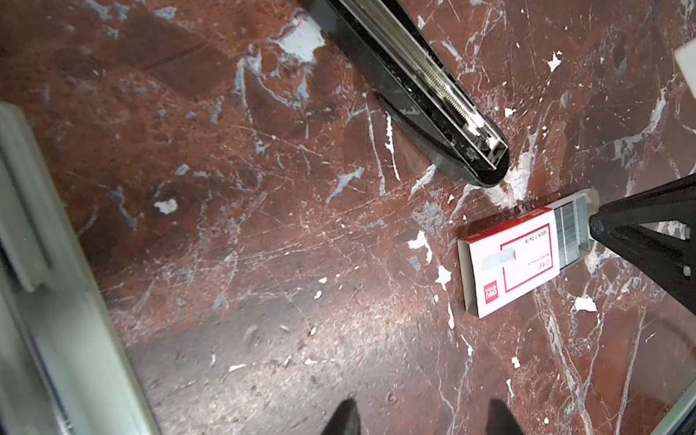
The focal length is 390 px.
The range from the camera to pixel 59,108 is 13.7 cm.
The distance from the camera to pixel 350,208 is 17.8 cm.
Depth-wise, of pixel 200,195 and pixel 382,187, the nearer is pixel 200,195.
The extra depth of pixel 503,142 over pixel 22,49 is 3.8 cm.
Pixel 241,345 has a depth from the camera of 16.6 cm.
